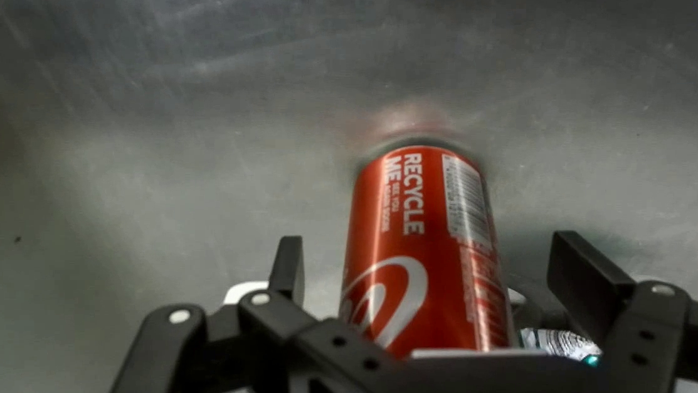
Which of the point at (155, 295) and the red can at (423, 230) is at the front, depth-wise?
The red can at (423, 230)
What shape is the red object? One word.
Cylindrical
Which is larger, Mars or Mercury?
Mars is larger
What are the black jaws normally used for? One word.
Gripping
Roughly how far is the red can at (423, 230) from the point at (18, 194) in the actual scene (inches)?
5.5 in
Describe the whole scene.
A red can with white lettering lies on a scuffed grey surface. Black gripper fingers reach in from the bottom of the view on either side of it. Parts of a few other items, including a shiny striped one, show near the gripper.
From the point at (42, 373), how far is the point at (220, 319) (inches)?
4.4 in
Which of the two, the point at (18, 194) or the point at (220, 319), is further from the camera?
The point at (18, 194)
